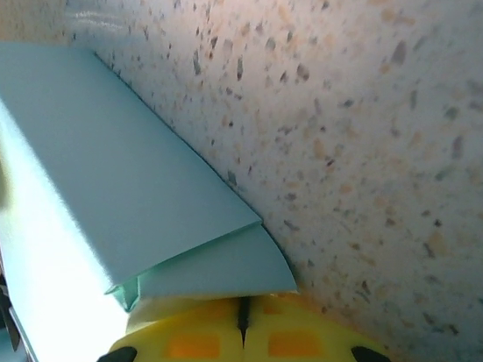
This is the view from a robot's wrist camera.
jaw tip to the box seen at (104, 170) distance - 5 cm
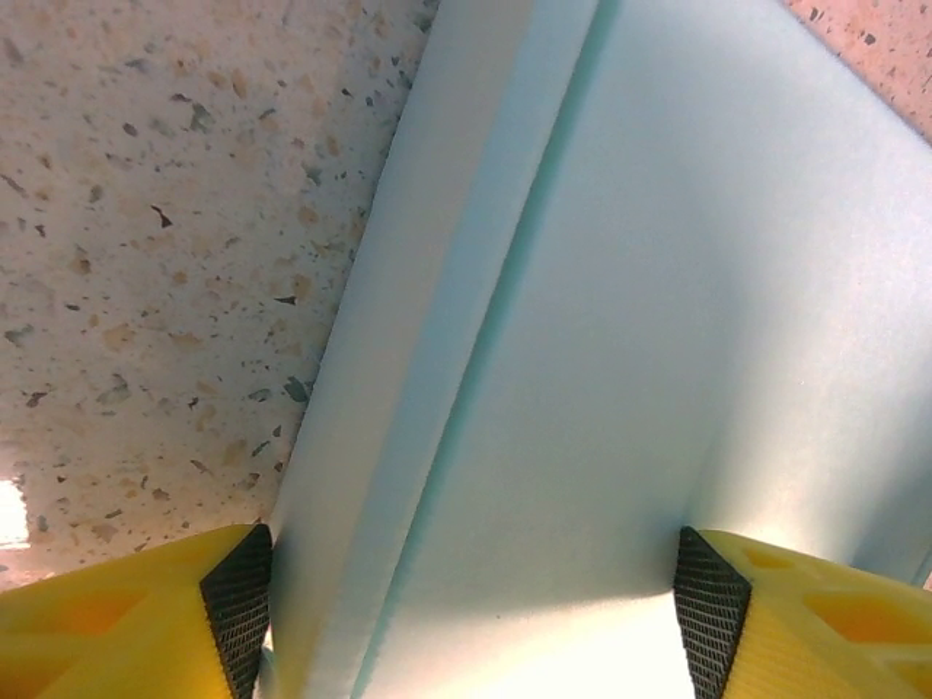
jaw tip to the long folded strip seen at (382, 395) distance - 4 cm
